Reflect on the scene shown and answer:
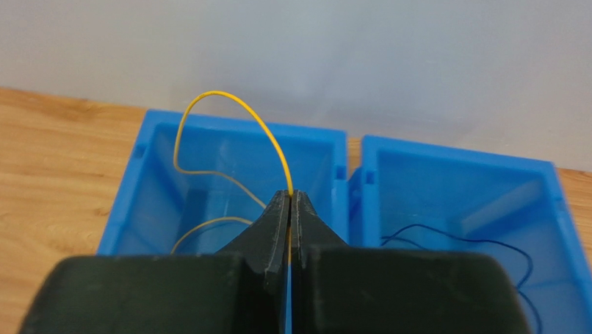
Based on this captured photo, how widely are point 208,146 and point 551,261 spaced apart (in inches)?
10.35

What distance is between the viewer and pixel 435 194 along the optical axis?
0.942 ft

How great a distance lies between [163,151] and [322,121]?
0.178 m

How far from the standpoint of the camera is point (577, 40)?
0.241 m

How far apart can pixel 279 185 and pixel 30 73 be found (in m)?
0.295

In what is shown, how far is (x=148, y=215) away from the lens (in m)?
0.230

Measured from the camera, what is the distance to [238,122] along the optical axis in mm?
231

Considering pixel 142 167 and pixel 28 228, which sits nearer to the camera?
pixel 142 167

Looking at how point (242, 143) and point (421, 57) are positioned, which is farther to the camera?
point (421, 57)

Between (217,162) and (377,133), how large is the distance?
0.190m

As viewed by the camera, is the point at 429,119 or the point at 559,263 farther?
the point at 429,119

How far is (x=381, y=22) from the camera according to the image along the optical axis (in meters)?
0.242

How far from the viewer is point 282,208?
118mm

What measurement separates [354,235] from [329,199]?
0.029 m

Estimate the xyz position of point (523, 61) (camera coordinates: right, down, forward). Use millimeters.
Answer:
(188, -87, 262)

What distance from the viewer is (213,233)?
0.300 m

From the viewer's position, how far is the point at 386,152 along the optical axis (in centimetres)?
23.7

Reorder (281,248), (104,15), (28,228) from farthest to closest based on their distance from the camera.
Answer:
(28,228), (104,15), (281,248)

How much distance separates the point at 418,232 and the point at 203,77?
0.267 m

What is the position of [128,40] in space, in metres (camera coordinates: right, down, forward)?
(-0.151, -0.114, 0.278)

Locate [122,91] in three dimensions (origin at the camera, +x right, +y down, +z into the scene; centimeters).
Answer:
(-19.1, -8.3, 34.0)

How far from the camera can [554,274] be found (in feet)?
0.727

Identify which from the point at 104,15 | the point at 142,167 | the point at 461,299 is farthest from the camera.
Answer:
the point at 104,15
